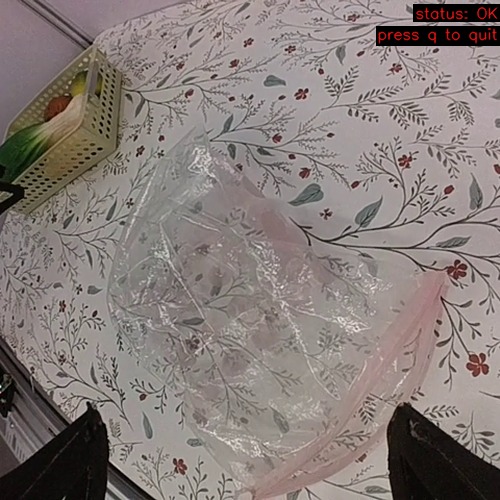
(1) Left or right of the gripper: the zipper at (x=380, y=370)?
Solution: Right.
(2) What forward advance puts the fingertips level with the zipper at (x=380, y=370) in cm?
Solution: 12.5 centimeters.
